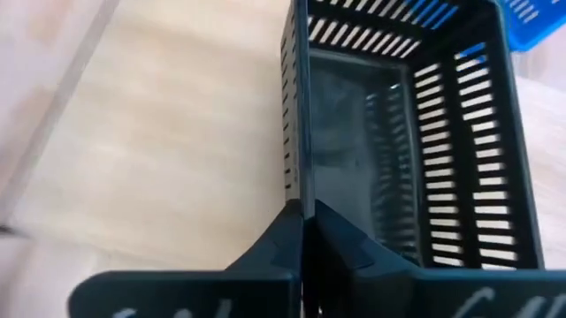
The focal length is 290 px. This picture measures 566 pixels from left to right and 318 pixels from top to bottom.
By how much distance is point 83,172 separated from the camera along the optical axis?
0.547 ft

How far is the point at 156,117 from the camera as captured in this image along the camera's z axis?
18.2 centimetres

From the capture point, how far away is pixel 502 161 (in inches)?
5.47

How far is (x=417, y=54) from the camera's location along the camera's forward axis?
18.0 cm

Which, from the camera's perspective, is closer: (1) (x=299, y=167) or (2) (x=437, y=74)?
(1) (x=299, y=167)

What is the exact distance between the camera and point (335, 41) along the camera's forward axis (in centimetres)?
17.8

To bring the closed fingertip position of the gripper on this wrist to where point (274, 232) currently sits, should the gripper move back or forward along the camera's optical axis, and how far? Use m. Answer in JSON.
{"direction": "back", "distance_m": 0.033}

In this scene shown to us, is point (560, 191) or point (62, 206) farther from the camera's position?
point (560, 191)

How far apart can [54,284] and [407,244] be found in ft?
0.660

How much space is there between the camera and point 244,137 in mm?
186

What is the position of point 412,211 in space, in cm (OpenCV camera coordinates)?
(8.2, 3.2, 17.8)

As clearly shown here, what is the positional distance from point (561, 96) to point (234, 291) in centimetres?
30.9

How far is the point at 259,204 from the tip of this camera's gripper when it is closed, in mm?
73

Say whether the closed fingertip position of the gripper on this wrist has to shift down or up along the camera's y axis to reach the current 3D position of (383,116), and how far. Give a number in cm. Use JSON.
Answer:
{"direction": "up", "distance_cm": 4.8}

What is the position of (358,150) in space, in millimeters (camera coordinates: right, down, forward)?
(49, -6, 183)

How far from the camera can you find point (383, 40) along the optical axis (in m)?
0.174

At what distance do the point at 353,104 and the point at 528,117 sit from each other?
149mm

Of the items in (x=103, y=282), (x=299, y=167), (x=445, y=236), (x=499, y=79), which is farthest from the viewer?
(x=445, y=236)

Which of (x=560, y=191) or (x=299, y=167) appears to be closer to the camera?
(x=299, y=167)

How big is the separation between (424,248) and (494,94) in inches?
3.70

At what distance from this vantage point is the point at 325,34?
17.4 cm

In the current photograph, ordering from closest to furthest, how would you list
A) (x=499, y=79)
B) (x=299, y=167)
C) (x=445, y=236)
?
(x=299, y=167) < (x=499, y=79) < (x=445, y=236)

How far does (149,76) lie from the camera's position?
7.41 inches

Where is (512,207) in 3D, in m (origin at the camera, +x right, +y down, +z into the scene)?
(0.109, 0.022, 0.134)

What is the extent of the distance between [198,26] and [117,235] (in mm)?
147

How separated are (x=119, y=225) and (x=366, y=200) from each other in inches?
5.72

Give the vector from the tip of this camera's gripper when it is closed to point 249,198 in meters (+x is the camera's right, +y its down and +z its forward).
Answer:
(-0.030, 0.005, 0.068)
